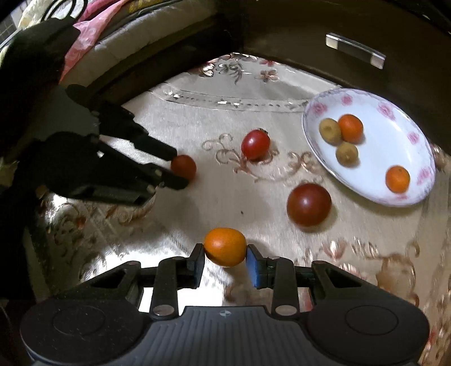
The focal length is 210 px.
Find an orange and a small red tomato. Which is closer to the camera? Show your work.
Orange: at (224, 244), depth ≈ 13.2 cm
Small red tomato: at (256, 142), depth ≈ 22.2 cm
Depths: 13.2 < 22.2
Closer: orange
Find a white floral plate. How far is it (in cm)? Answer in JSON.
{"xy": [393, 140], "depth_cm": 20.6}
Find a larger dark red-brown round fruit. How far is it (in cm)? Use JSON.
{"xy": [309, 203], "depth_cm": 16.5}
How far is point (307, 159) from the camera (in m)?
0.229
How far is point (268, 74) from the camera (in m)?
0.313
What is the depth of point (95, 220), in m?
0.233
